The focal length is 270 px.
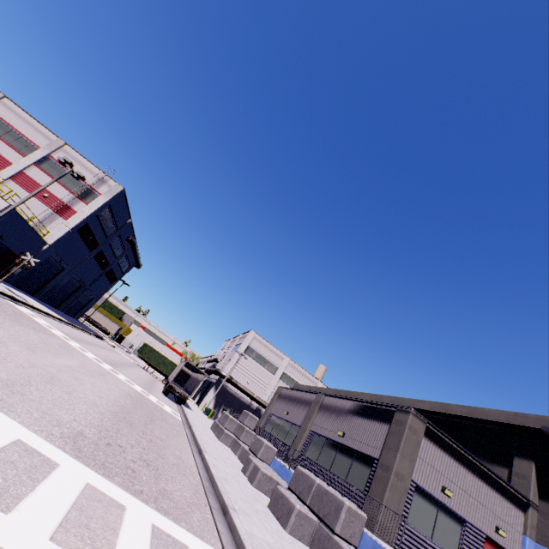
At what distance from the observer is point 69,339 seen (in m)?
21.1

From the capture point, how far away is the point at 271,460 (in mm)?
16641

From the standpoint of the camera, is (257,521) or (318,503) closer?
(257,521)

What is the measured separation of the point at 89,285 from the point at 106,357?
69.1 ft

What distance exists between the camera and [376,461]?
41.8ft

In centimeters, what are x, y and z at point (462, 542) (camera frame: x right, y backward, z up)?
(813, -1185, -1157)

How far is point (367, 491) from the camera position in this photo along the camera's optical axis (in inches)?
476

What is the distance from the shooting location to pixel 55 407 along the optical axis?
23.3ft

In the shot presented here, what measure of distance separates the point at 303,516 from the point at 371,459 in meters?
5.10

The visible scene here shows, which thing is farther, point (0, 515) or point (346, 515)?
point (346, 515)

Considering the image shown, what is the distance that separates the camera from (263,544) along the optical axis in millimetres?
6871

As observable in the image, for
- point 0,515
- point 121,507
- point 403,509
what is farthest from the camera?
point 403,509

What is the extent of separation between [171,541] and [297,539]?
6644mm

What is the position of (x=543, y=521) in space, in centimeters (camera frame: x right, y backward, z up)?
(1284, -1310, -1181)

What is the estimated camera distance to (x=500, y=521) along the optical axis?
12.8 m

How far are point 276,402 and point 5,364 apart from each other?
2215cm

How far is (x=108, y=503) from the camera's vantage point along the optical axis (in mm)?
4727

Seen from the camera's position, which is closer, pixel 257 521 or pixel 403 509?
pixel 257 521

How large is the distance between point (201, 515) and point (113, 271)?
48.6 metres

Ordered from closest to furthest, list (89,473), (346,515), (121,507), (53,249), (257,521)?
(121,507) → (89,473) → (257,521) → (346,515) → (53,249)

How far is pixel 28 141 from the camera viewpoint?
100ft

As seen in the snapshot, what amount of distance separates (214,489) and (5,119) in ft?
140

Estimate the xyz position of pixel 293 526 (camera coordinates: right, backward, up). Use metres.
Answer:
(0.66, -9.41, -8.63)
